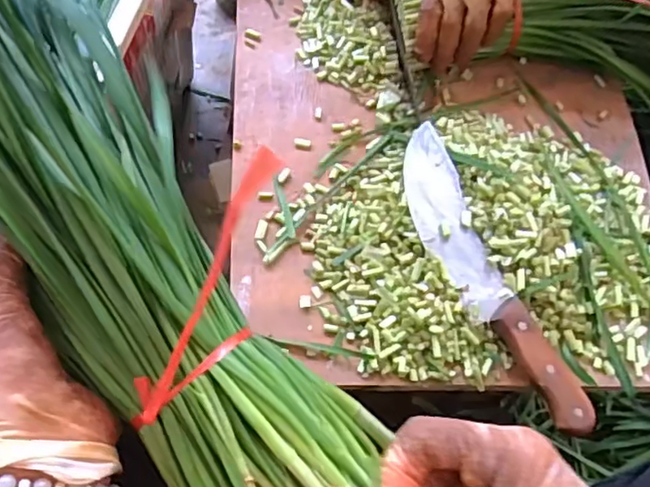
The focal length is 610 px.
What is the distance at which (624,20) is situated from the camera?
64.5cm

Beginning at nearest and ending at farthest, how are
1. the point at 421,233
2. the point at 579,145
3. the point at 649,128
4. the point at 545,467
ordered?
1. the point at 545,467
2. the point at 421,233
3. the point at 579,145
4. the point at 649,128

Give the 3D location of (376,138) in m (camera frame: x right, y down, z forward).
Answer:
(0.051, -0.107, 0.635)

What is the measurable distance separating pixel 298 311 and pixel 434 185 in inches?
7.02

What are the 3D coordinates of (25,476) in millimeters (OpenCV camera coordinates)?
(-131, 102, 254)

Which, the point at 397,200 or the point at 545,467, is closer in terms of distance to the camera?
the point at 545,467

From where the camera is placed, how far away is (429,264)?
22.18 inches

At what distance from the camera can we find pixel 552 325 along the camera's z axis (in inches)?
22.07

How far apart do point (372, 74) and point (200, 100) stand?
428 mm

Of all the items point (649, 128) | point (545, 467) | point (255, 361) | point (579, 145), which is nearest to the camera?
point (545, 467)

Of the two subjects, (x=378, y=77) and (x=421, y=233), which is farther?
(x=378, y=77)

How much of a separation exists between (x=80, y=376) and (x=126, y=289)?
5.7 centimetres

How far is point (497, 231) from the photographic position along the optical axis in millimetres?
575

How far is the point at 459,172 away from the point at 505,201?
0.054 meters

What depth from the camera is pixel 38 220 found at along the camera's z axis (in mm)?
271

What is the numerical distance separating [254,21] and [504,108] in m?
0.295

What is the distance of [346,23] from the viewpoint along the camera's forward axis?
69.2 centimetres

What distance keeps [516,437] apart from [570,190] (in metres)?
0.398

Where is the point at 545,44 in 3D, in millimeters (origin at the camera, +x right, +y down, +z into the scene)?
(229, -207, 674)

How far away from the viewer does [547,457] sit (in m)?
0.261

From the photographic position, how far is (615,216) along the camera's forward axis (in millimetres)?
606

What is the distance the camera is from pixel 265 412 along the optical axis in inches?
11.00

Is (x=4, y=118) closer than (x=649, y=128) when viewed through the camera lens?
Yes
